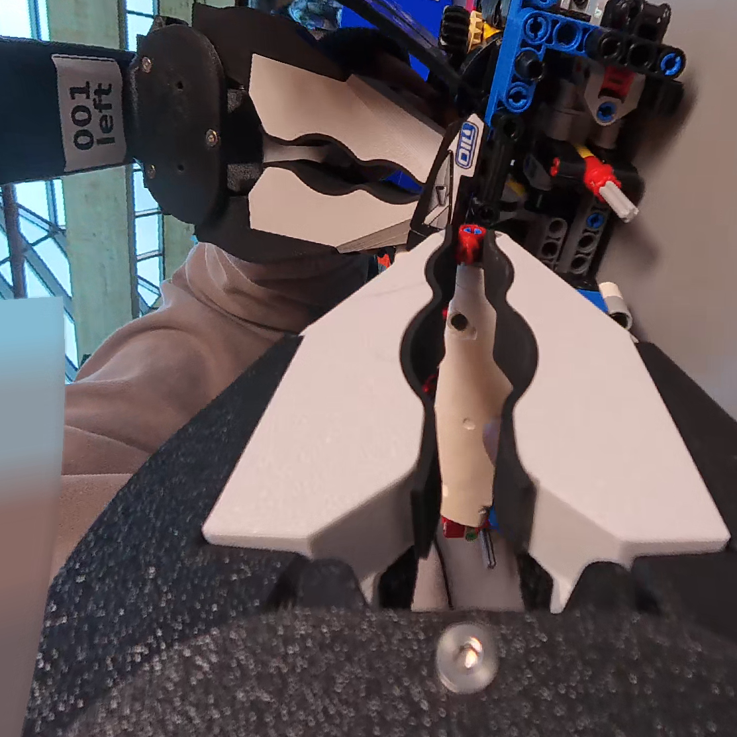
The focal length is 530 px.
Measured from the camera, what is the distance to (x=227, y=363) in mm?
425

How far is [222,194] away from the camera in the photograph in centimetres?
20.8

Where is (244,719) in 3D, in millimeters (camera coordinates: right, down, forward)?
(-9, 29, 54)

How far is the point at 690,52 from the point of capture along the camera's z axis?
11.5cm

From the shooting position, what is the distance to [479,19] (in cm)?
14.1

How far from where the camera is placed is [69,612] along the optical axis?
69 mm

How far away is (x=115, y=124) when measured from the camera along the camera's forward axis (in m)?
0.22

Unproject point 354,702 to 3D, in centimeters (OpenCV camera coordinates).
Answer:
(0.0, 2.8, 5.3)

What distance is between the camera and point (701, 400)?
2.99 inches

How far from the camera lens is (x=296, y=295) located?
378mm

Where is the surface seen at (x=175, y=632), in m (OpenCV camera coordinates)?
(-0.018, 0.026, 0.065)

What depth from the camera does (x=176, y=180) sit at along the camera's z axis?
0.22 m
